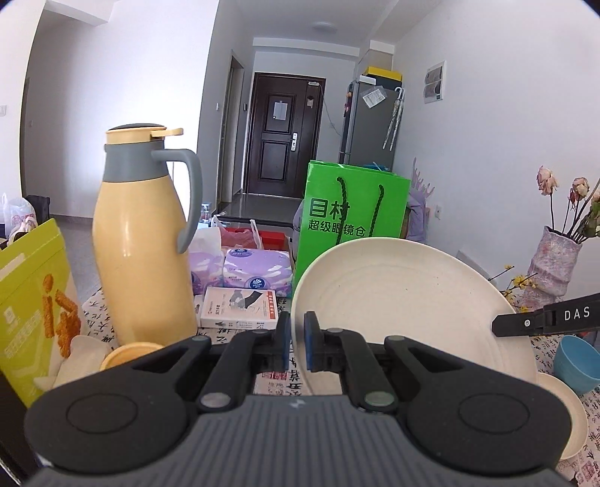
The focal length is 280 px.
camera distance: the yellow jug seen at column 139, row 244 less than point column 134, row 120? yep
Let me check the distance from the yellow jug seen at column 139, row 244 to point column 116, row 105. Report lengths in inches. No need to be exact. 113 inches
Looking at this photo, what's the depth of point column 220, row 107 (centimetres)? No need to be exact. 281 centimetres
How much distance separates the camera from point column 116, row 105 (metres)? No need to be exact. 2.12 metres
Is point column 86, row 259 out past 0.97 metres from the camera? yep
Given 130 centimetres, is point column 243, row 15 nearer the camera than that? nope
